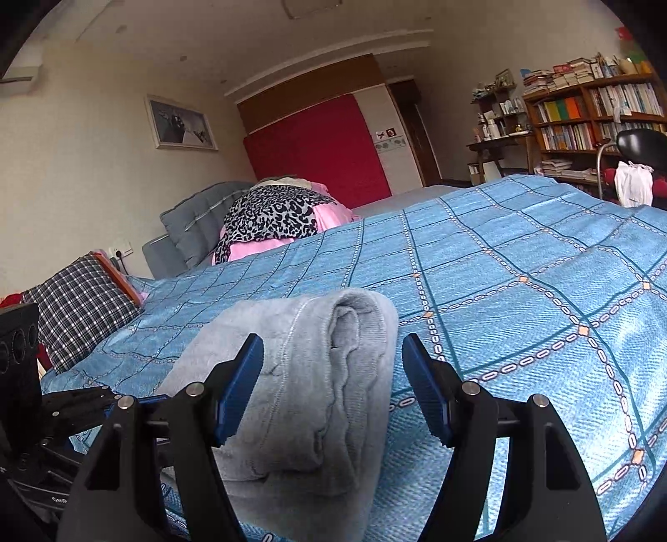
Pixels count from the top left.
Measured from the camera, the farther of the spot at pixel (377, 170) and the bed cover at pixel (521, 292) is the spot at pixel (377, 170).
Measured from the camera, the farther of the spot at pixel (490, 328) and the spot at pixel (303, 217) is the spot at pixel (303, 217).
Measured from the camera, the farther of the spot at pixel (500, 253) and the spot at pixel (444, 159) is the spot at pixel (444, 159).
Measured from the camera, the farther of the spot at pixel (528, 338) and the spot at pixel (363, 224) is the spot at pixel (363, 224).
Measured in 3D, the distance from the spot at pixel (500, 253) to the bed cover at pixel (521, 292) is 13.8 centimeters.
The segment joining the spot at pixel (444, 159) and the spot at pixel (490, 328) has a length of 528.8 centimeters.
